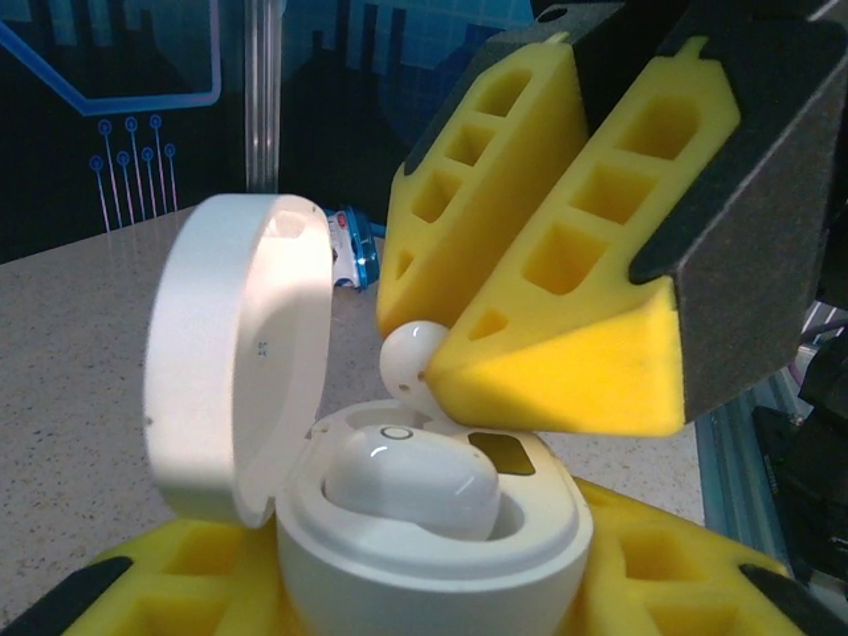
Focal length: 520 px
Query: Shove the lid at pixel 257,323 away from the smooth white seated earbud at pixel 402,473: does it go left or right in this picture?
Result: left
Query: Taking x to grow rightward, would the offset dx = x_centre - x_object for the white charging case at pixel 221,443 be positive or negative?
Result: positive
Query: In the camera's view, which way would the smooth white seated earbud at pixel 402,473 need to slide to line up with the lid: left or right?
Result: left
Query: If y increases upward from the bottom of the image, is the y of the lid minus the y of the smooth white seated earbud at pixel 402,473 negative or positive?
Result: positive
